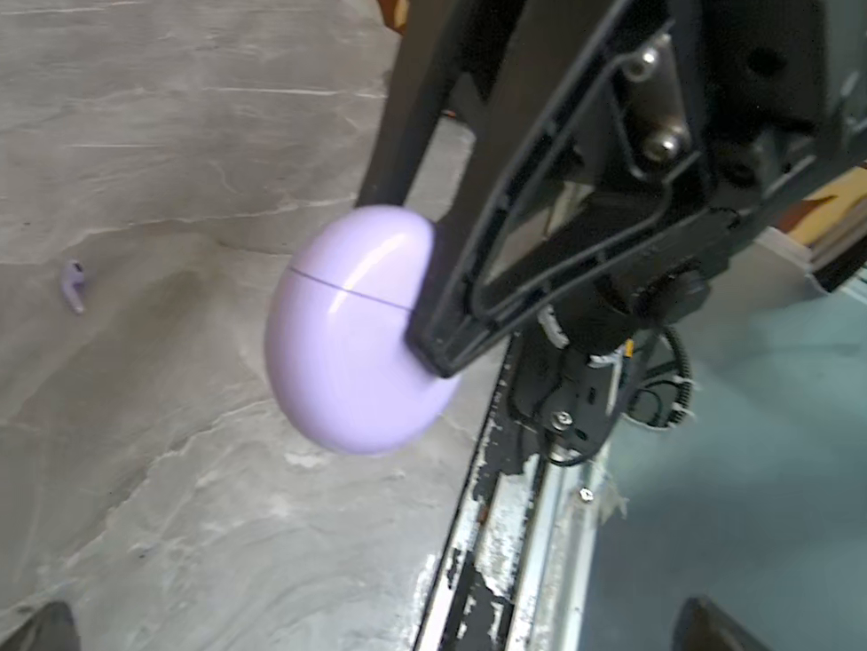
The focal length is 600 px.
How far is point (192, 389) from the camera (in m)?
0.365
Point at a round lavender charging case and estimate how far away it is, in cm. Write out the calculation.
Pixel: (356, 392)
Opposite edges: (337, 220), (375, 452)
Apparent size = sqrt((375 - 337)**2 + (452 - 220)**2) = 235 px
True size ~ 4.4 cm
Distance = focal length * true size / apparent size = 600 * 4.4 / 235 = 11.2 cm
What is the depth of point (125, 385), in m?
0.353
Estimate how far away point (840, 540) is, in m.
0.456
